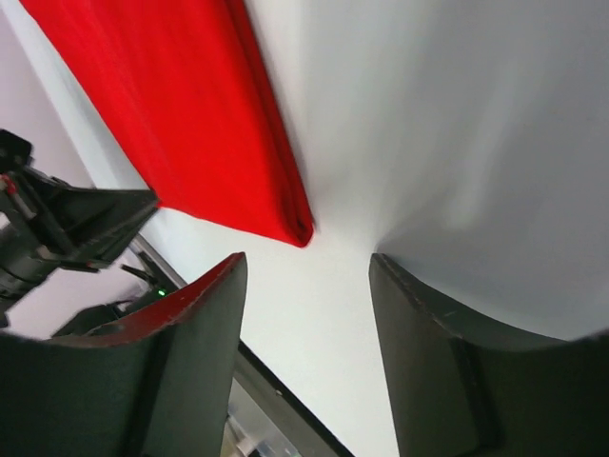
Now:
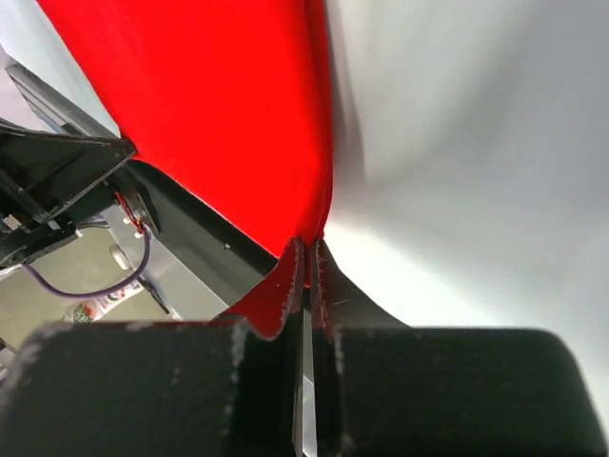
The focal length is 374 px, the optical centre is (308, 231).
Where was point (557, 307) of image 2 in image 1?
out of view
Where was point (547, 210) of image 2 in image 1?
out of view
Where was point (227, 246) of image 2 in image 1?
[279, 392]
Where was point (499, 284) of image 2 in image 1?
out of view
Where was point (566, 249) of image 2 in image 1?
out of view
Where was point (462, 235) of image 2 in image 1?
out of view
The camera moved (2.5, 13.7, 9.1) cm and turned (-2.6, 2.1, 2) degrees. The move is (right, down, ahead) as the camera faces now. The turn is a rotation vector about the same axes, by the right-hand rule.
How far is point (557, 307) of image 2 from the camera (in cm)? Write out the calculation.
Same point in image 1: out of view, so can't triangulate
Depth ≈ 11.6 cm
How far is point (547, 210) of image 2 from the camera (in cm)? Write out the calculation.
Same point in image 1: out of view, so can't triangulate
Depth ≈ 10.2 cm
